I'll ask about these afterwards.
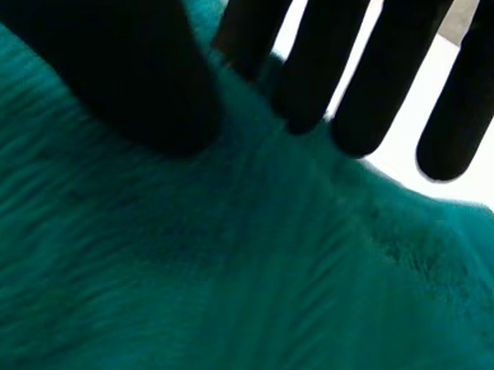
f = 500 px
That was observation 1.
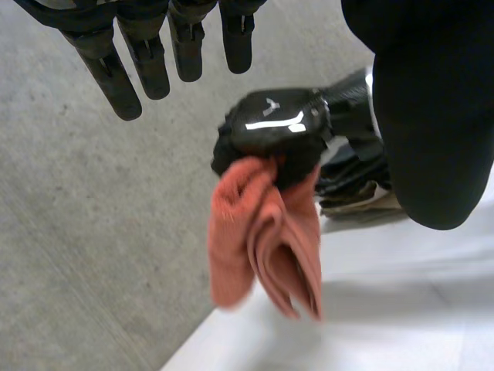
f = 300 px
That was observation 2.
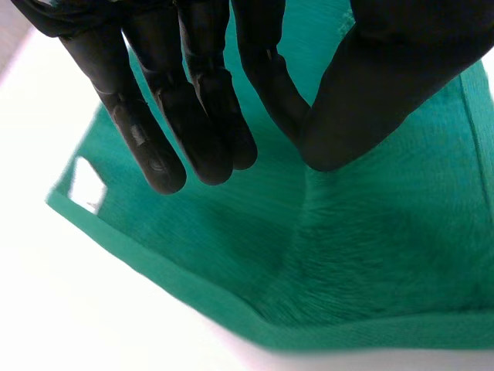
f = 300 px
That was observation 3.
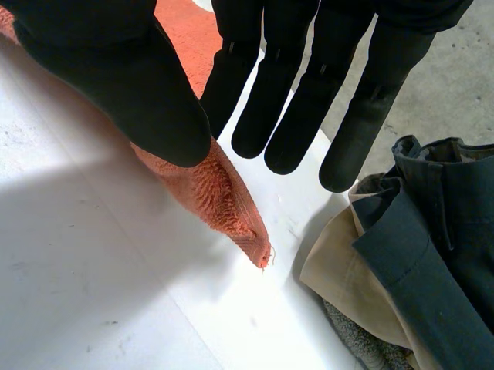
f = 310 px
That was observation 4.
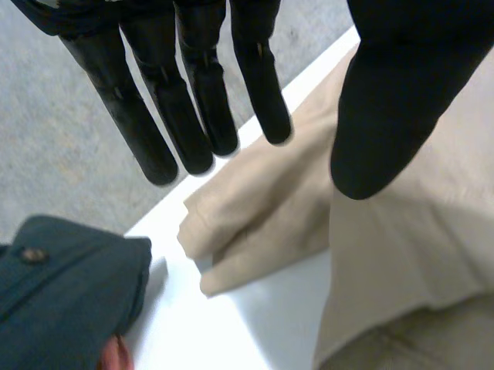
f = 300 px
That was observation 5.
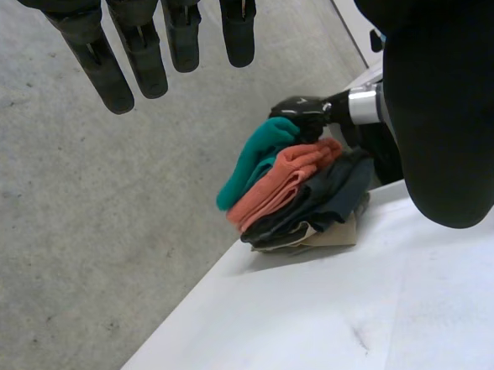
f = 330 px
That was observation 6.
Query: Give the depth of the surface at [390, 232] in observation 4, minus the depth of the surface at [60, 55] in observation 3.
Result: -0.284 m
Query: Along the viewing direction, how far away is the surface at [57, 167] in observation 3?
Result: 0.342 m
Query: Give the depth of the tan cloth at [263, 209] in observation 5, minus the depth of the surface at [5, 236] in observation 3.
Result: -0.093 m
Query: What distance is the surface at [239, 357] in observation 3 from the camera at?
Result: 0.210 m
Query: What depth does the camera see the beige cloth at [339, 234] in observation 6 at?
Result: 0.553 m
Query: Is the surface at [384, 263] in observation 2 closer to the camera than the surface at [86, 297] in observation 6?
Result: Yes
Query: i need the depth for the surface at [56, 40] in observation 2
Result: 0.683 m
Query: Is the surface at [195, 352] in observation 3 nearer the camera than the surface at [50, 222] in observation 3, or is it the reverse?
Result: The surface at [195, 352] in observation 3
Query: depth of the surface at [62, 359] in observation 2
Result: 0.542 m
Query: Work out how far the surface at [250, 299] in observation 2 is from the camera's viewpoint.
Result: 0.655 m
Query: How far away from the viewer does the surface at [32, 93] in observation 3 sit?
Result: 0.471 m
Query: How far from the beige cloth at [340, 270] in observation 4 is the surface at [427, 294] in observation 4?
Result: 0.068 m
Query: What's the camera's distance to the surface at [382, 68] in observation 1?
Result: 0.126 m
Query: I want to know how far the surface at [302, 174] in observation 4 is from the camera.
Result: 0.402 m
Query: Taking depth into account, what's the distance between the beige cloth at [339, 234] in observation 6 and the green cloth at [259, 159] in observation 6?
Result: 0.192 m
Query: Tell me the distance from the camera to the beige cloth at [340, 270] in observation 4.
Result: 0.235 m
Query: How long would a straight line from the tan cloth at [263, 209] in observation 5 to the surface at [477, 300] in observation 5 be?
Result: 0.147 m
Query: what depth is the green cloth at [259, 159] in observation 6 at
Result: 0.603 m
